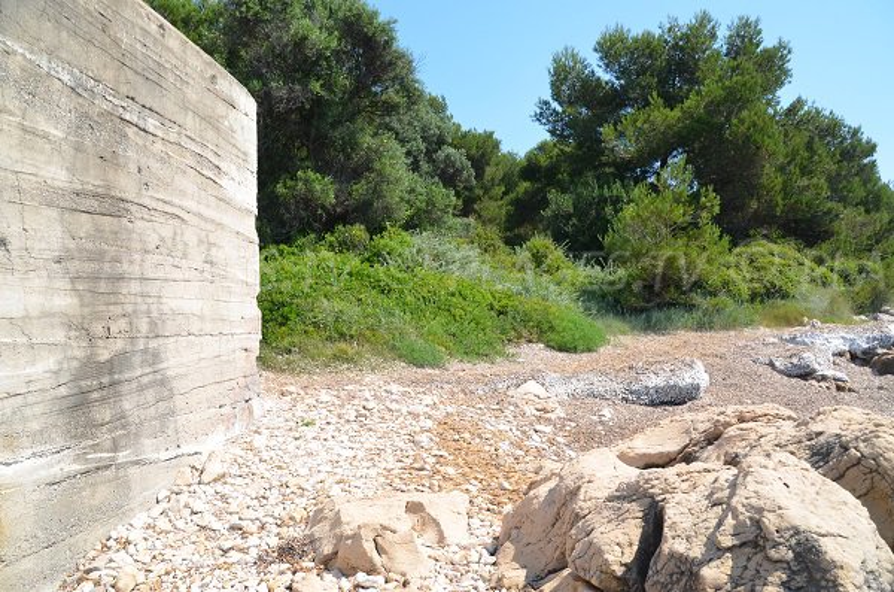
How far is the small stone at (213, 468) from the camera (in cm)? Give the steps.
Edge pixels: (212, 453), (212, 482)
Actual span ≈ 16.2 cm
Span in pixels = 482 − 453 = 29 px
Focal length ≈ 680 px
Depth = focal length × actual span / span in pixels = 680 × 16.2 / 29 = 379.9 cm
